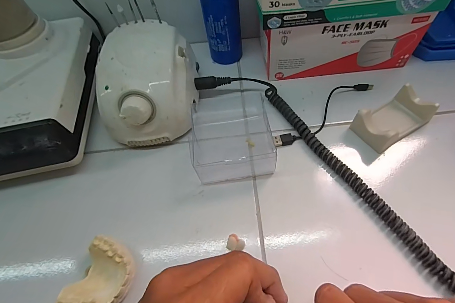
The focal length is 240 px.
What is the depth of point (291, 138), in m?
0.302
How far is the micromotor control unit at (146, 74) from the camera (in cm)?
29.0
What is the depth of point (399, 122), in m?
0.265
